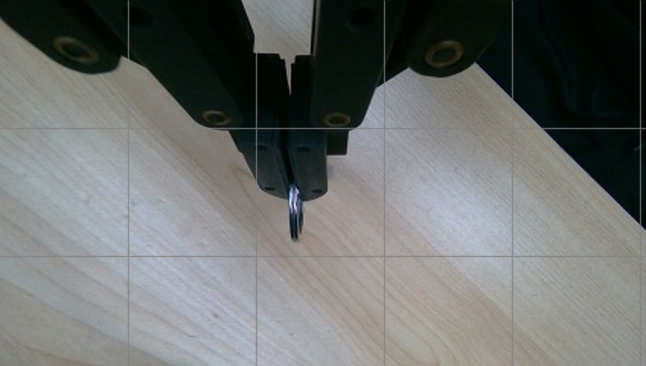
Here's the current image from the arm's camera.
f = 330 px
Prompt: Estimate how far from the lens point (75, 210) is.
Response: about 6.5 inches

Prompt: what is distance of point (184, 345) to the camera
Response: about 6.7 inches

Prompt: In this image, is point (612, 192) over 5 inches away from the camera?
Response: yes

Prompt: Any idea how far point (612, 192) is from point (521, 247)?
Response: about 5.0 inches

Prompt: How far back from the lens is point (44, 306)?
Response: about 6.5 inches

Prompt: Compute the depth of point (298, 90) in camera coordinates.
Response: about 3.1 inches

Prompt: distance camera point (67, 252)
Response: about 6.5 inches

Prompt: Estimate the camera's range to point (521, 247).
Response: about 7.2 inches

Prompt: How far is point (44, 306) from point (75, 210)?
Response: about 2.0 inches

